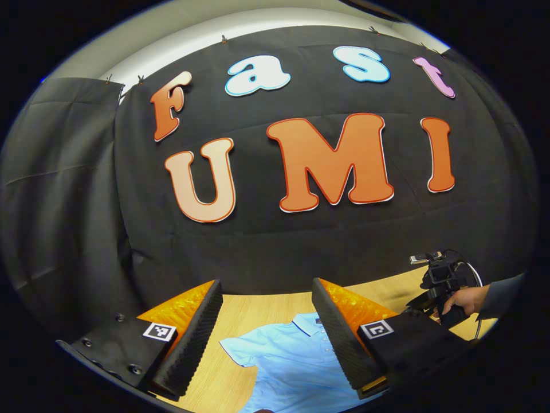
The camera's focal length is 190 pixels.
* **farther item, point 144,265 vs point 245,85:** Point 144,265
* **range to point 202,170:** 63.3 centimeters
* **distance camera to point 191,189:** 65.2 centimeters
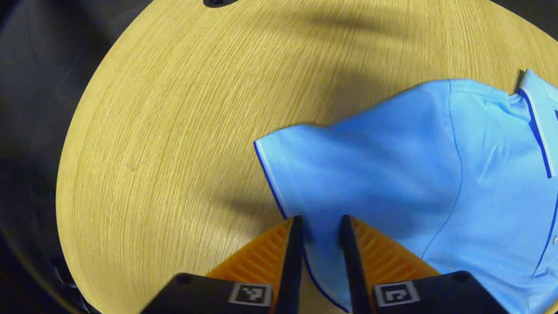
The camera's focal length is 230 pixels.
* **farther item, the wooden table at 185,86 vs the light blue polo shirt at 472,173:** The wooden table
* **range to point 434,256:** 12.4 centimeters
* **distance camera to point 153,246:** 17.4 centimeters
